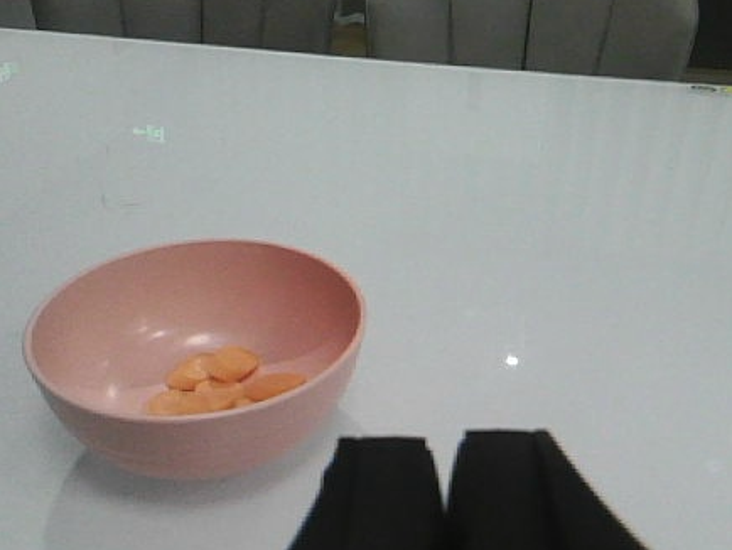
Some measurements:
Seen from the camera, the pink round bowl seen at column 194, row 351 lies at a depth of 39.9 centimeters.
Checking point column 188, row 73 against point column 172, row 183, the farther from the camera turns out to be point column 188, row 73.
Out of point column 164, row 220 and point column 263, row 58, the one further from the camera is point column 263, row 58.
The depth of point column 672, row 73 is 115.0 centimeters.
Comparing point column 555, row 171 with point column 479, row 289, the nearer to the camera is point column 479, row 289.
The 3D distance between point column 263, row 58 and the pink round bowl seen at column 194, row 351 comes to 55.6 centimeters.
